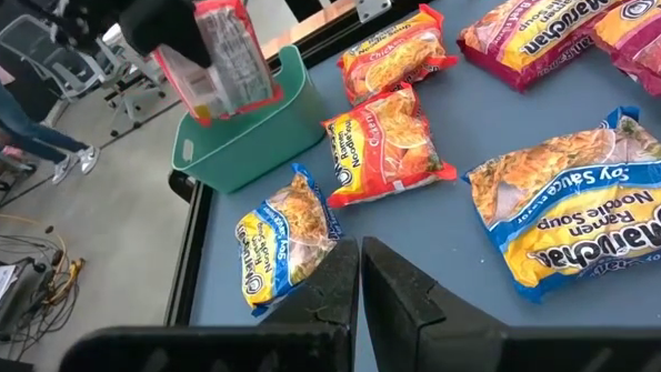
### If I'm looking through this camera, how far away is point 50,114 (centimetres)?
453.2

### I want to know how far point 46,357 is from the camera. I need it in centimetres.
198.8

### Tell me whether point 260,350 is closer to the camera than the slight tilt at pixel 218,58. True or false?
true

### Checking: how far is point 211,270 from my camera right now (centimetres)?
42.4

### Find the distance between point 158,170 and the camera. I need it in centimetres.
260.0

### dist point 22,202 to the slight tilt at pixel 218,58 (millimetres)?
4550

